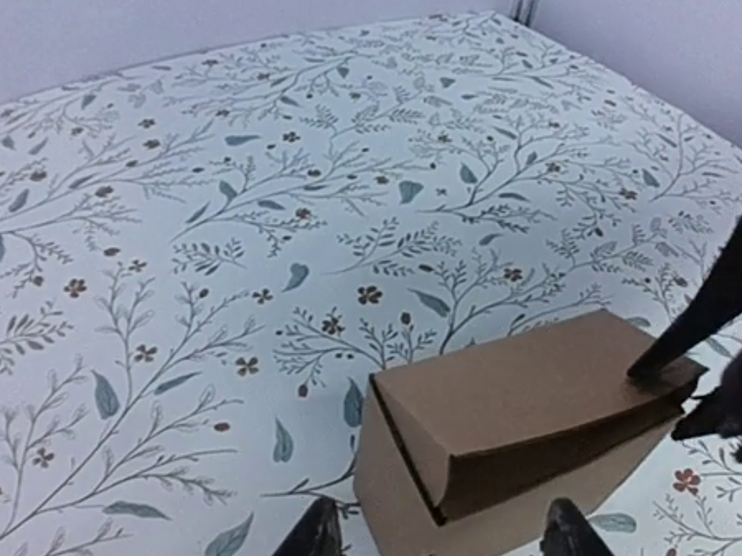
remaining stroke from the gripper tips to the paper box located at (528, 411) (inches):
3
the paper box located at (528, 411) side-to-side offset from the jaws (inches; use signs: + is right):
1
